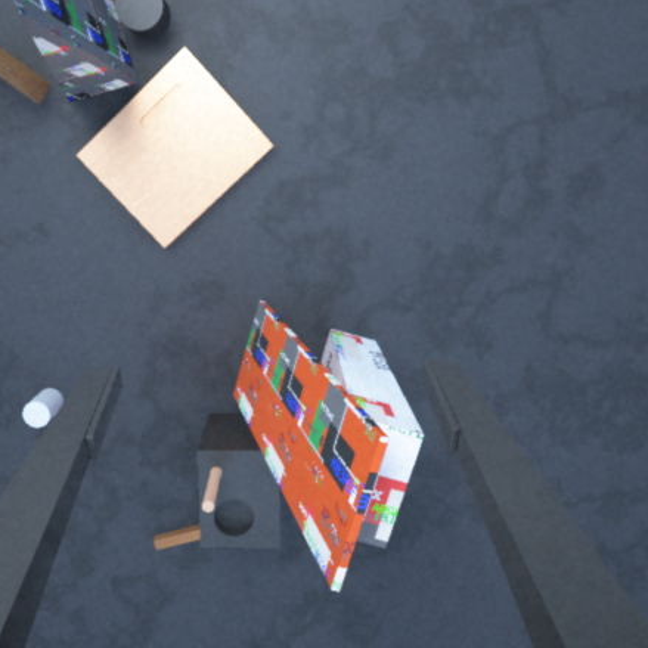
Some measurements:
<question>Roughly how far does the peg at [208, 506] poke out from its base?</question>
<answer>45 mm</answer>
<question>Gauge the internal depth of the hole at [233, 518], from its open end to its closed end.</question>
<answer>10 mm</answer>
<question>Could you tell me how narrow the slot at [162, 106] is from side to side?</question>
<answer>8 mm</answer>
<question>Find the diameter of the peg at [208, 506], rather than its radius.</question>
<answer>7 mm</answer>
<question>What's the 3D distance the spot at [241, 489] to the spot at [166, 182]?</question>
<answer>217 mm</answer>
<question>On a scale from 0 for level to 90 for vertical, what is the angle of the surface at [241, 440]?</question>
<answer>90 deg</answer>
